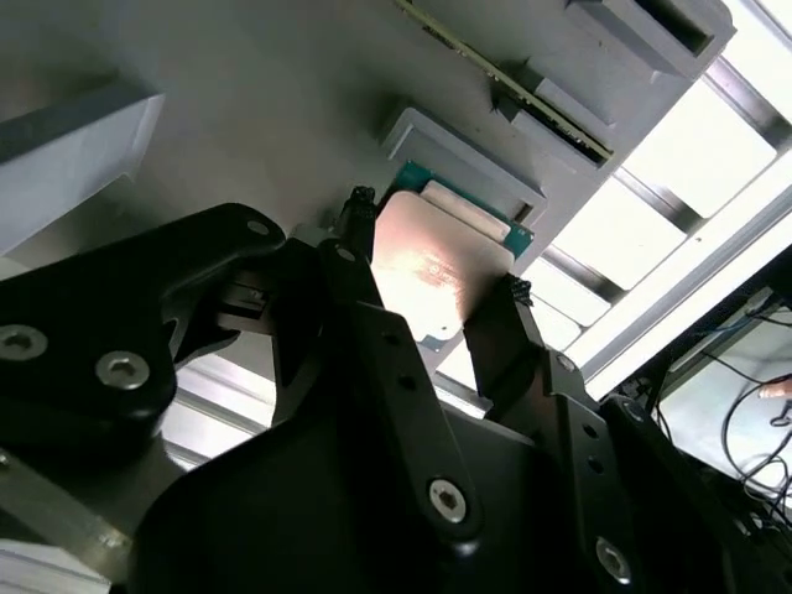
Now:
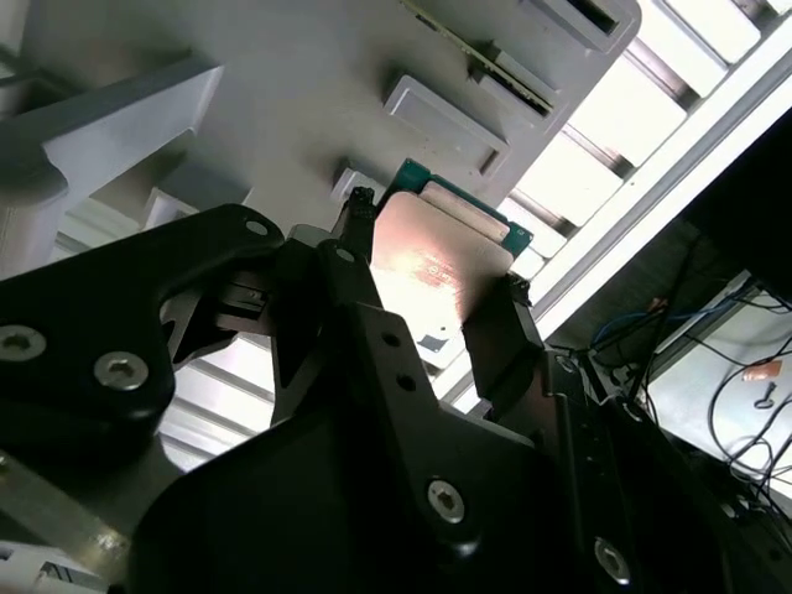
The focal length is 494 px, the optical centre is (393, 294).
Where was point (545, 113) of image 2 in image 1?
[599, 160]
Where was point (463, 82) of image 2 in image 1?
[486, 115]
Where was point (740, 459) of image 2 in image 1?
[754, 477]
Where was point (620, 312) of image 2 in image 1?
hidden
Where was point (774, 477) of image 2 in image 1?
[789, 495]
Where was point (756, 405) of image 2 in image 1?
[772, 422]
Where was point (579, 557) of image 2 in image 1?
on the gripper
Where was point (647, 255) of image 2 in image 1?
hidden
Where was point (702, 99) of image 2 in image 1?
out of view
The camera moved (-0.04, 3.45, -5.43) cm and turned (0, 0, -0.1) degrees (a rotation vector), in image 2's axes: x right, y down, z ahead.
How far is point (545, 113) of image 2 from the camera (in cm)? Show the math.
In image 1: (599, 160)
Lens distortion: small
With the camera's turn undone = (599, 160) rotated by (0, 0, 0.1) degrees = (599, 160)
Parallax in x = 599 − 545 = 54 px
Pixels from centre = 599 − 393 = 206 px
Depth = (focal length × move right − pixels from centre × move ahead) / parallax = (494 × (-0.04) − 206 × (-5.43)) / 54 = (-19.76 − (-1118.58)) / 54 = 1098.82 / 54 = 20.3 cm
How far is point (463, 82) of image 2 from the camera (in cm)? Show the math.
In image 1: (486, 115)
Lens distortion: small
With the camera's turn undone = (486, 115) rotated by (0, 0, 0.1) degrees = (486, 115)
Parallax in y = 115 − 82 = 33 px
Pixels from centre = 115 − 294 = -179 px
Depth = (focal length × move down − pixels from centre × move ahead) / parallax = (494 × 3.45 − (-179) × (-5.43)) / 33 = (1704.3 − 971.97) / 33 = 732.33 / 33 = 22.2 cm
